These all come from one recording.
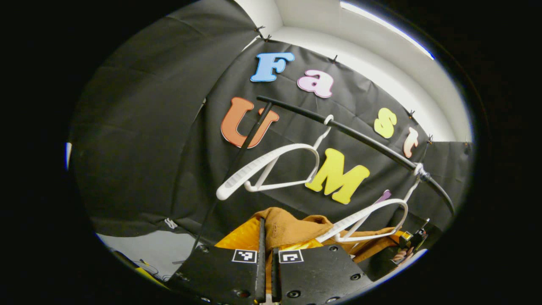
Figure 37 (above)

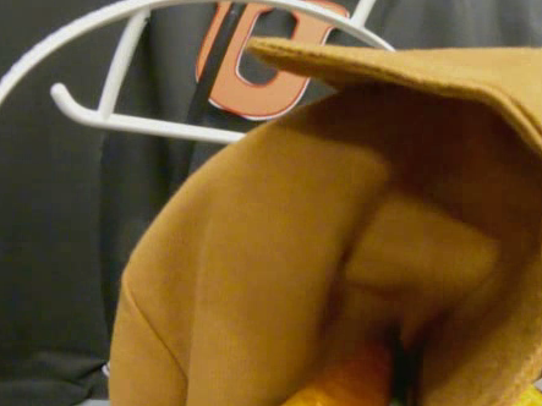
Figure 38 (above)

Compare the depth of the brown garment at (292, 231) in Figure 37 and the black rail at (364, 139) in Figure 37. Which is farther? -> black rail
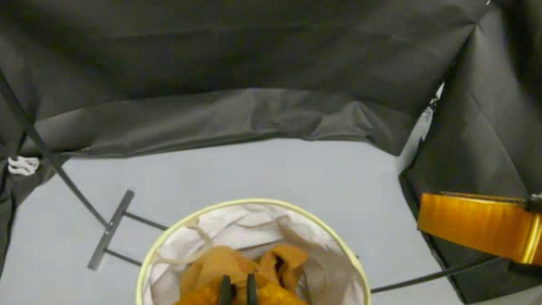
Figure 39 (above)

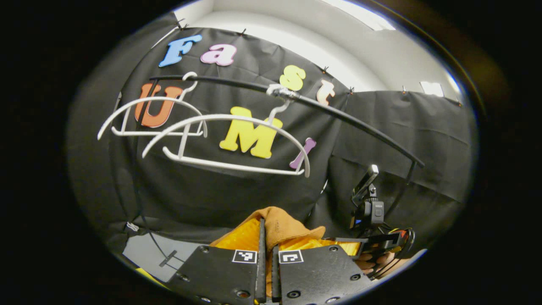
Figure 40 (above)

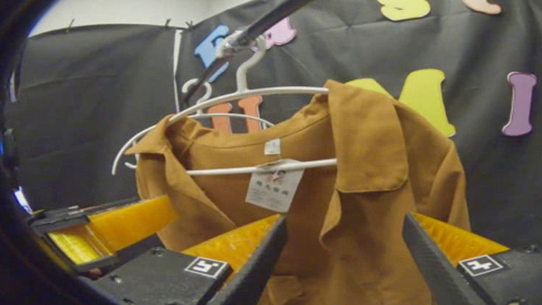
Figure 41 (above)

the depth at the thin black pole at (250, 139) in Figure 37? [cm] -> 36
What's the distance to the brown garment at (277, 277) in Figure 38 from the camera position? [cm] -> 11
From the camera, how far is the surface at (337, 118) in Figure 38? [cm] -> 11
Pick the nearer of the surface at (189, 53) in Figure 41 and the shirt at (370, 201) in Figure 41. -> shirt at (370, 201) in Figure 41
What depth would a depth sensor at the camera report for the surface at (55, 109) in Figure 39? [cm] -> 75
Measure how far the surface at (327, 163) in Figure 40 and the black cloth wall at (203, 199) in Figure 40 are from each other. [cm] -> 90
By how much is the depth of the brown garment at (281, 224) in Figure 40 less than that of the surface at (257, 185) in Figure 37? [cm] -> 6
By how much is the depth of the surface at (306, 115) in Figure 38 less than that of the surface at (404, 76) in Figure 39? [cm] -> 71
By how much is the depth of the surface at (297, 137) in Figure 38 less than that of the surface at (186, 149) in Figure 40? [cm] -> 53
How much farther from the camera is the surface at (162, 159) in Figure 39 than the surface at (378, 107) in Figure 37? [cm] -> 38
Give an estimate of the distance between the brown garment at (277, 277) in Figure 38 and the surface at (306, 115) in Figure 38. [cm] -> 5
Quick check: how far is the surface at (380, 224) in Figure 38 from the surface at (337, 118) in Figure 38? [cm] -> 4
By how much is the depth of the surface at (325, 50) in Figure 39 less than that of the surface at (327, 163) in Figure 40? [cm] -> 21
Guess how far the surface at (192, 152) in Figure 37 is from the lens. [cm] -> 75
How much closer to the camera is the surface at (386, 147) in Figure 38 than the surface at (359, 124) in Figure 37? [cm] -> 57
